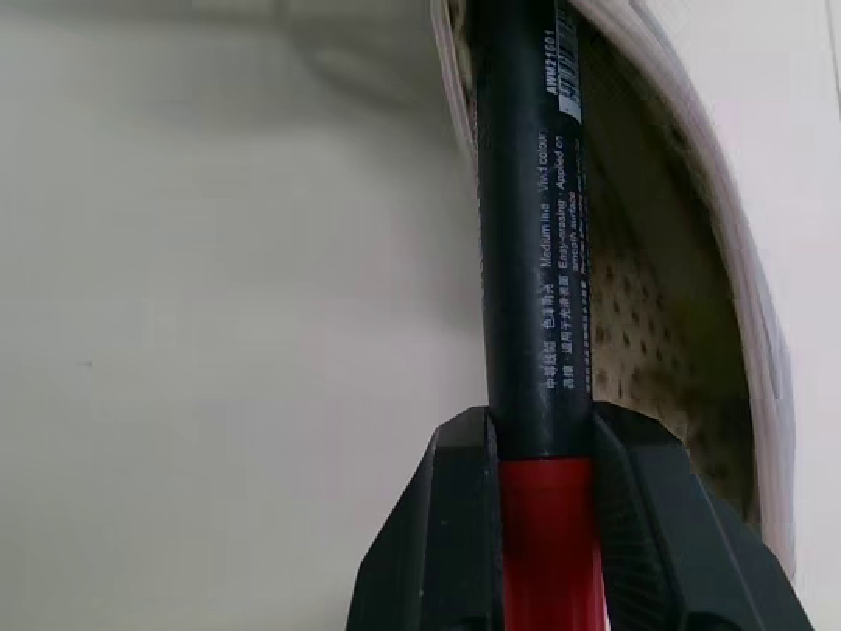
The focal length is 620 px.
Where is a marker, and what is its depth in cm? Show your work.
Position in the image: (524, 39)
Edges: (486, 343), (589, 338)
Span in the image = sqrt((589 - 486)^2 + (343 - 338)^2) = 103 px
True span: about 1.6 cm
Depth = focal length * true span / span in the image = 620 * 1.6 / 103 = 9.6 cm
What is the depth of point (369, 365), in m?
0.144
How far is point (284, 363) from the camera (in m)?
0.135
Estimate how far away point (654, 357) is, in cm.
12.0
